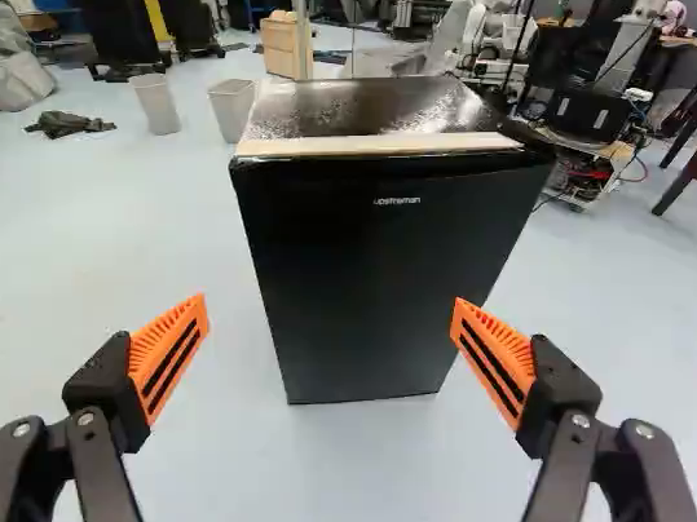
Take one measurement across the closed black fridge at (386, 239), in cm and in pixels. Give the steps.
Real size ≈ 46.2 cm
Endpoints: (248, 242), (519, 237)
Size in the image = √((519 − 248)² + (242 − 237)²) = 271 px
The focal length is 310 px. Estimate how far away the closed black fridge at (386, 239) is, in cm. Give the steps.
Distance from the camera = focal length × real size ÷ size in the image = 310 × 46.2 ÷ 271 = 52.8 cm
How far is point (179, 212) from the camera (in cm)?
166.1
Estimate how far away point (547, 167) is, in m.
0.450
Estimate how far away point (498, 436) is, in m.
0.848
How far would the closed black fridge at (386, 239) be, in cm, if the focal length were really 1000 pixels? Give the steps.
Distance from the camera = focal length × real size ÷ size in the image = 1000 × 46.2 ÷ 271 = 170.5 cm
